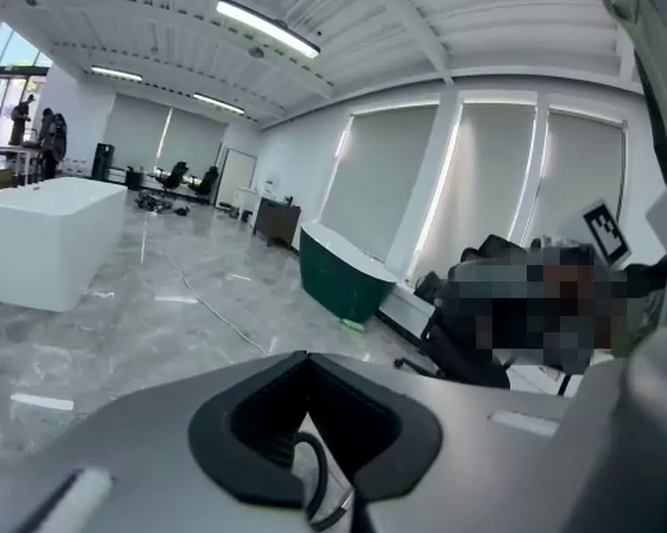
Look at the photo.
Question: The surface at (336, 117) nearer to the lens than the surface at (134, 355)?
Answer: nope

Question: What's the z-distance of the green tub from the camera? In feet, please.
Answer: 5.9 feet

